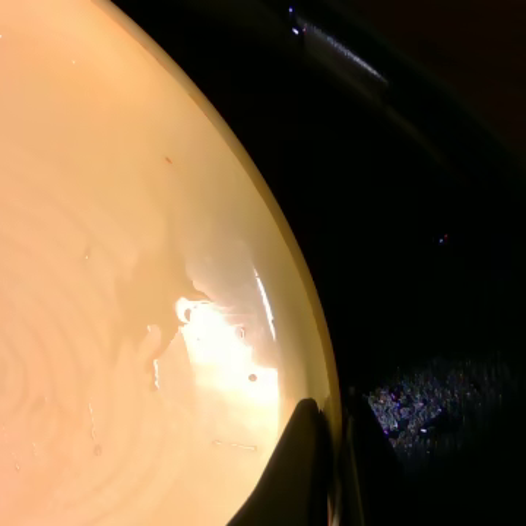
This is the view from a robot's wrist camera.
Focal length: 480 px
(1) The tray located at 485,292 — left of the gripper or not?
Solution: no
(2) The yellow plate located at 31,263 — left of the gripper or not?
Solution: yes
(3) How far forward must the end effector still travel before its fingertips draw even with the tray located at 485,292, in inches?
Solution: Looks like 0.4 in.
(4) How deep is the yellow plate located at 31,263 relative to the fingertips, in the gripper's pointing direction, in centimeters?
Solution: It's 2.1 cm.
